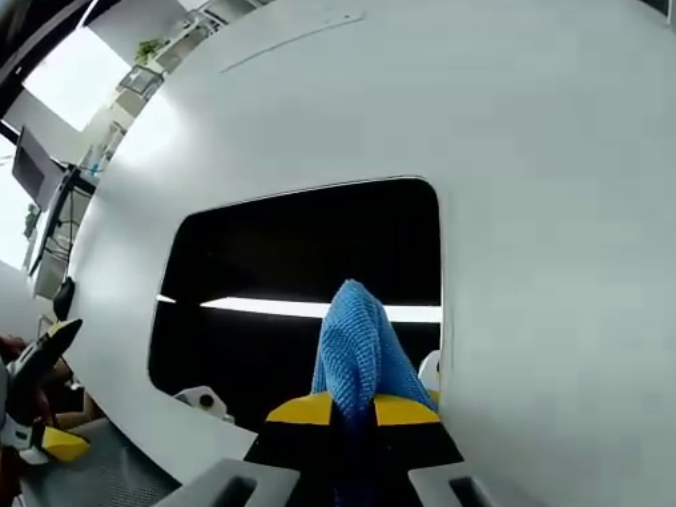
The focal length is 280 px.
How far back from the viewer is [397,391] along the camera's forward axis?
0.098 meters

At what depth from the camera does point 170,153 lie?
0.329 metres

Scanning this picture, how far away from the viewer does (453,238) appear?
0.457 ft

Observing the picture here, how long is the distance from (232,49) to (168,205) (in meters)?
0.432

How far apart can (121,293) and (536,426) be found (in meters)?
0.389

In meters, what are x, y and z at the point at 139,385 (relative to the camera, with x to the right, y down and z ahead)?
(-0.188, 0.121, 0.192)

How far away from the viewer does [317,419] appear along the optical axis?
0.250ft

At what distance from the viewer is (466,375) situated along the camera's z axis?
11.2 cm

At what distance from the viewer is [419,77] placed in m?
0.202

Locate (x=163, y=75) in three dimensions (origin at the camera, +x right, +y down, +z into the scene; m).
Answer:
(-1.934, -2.028, 2.197)

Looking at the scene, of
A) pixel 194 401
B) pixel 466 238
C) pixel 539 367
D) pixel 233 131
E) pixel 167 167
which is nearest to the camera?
pixel 539 367

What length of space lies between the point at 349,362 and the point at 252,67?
1.430ft

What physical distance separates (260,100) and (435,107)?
0.665 ft

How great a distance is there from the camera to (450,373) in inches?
4.49

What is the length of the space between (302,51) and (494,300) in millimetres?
373

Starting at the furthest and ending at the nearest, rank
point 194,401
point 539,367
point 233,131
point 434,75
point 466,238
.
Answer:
1. point 233,131
2. point 434,75
3. point 194,401
4. point 466,238
5. point 539,367

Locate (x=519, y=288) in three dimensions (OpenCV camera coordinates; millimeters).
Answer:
(91, 16, 118)

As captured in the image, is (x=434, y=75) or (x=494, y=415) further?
(x=434, y=75)

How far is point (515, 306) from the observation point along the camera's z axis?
11.6 cm

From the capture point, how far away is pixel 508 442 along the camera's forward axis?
0.301 feet

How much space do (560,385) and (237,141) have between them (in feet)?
1.059

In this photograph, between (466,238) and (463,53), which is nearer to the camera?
(466,238)

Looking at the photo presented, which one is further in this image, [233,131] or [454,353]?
[233,131]
